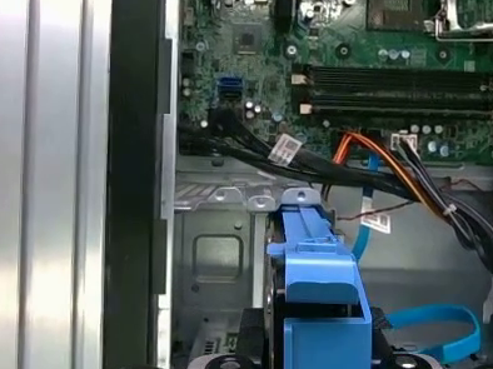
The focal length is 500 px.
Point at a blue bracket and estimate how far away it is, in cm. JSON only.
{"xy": [325, 349], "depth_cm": 11.7}
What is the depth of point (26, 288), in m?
0.371
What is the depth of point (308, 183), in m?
0.310
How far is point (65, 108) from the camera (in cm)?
37.6
